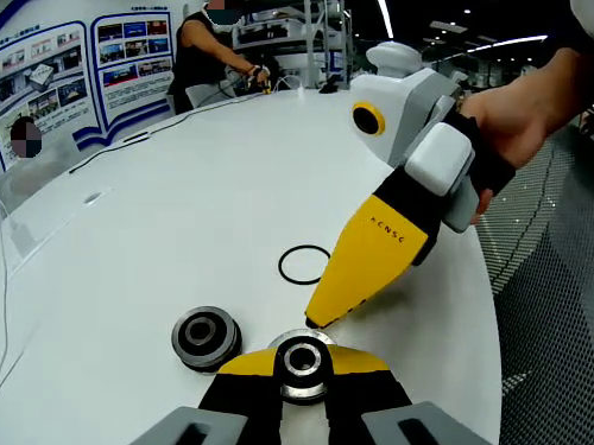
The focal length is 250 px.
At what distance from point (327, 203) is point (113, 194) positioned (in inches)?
14.96

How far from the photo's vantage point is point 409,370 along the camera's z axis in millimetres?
118

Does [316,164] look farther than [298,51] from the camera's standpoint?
No

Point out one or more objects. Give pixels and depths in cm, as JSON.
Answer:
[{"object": "small silver metal wheel", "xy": [302, 363], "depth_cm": 12.0}]

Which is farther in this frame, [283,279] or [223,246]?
[223,246]

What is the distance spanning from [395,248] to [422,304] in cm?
8.6

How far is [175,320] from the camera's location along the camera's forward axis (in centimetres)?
15.8

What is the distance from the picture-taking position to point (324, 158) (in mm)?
394

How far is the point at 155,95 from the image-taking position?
2.036 m

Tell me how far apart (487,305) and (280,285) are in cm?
16.5

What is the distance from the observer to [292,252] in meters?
0.215

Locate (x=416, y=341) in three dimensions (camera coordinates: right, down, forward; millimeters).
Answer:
(77, 75, 134)

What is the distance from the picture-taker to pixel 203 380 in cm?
12.2

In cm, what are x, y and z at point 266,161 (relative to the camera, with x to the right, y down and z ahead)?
(-4.9, -9.8, 39.5)

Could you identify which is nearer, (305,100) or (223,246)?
(223,246)

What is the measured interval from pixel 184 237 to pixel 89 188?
40.5 cm

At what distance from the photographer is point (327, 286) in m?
0.113

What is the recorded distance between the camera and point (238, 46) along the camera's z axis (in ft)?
6.704
